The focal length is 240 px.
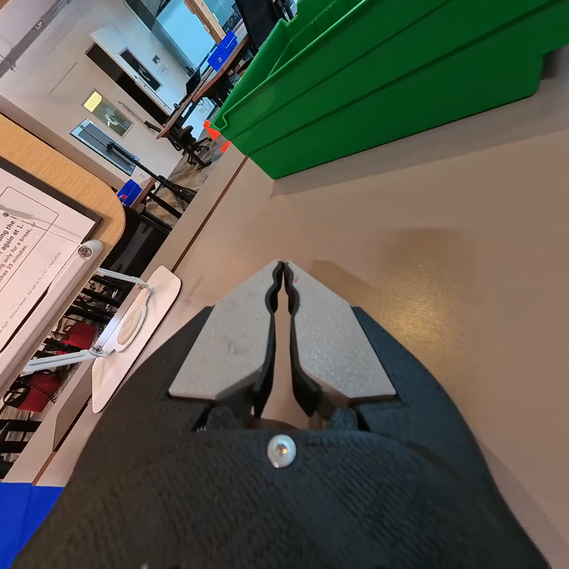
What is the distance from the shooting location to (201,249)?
0.392m

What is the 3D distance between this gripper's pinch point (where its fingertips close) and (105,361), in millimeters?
433

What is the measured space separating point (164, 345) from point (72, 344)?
4281mm

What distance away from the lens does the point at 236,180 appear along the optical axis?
44.9cm

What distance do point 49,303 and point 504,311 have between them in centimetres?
38.1

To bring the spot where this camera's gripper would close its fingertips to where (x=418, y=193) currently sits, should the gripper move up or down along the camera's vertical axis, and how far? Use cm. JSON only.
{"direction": "up", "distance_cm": 5.4}

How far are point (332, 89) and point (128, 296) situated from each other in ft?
1.792

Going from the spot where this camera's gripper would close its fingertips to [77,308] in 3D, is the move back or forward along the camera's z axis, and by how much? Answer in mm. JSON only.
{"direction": "forward", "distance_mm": 1891}

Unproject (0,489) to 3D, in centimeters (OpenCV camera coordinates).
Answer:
(-26.1, 18.8, 21.9)

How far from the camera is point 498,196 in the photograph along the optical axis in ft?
0.464

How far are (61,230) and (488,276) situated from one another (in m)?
0.381

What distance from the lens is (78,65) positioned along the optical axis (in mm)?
4728

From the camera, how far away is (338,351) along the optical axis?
0.077 metres

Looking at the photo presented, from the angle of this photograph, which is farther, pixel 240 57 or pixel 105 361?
pixel 240 57

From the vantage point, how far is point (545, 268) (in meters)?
0.113

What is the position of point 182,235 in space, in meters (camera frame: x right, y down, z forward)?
(-0.213, -0.103, 0.497)

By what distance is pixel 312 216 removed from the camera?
248mm

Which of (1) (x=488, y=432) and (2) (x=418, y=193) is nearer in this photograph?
(1) (x=488, y=432)

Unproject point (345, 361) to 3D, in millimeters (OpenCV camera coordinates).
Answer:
(19, 24, 74)

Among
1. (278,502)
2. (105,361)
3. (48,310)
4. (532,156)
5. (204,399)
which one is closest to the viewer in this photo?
(278,502)

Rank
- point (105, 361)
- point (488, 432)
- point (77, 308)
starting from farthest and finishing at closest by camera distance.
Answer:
point (77, 308) → point (105, 361) → point (488, 432)

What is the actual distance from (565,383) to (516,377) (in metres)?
0.014

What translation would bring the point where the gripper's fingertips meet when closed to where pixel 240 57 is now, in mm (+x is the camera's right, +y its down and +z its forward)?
(-416, -2148, 2123)

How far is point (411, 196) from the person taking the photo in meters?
0.182

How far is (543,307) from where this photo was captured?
4.21 inches

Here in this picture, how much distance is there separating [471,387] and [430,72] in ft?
0.658

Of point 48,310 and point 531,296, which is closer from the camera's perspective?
point 531,296
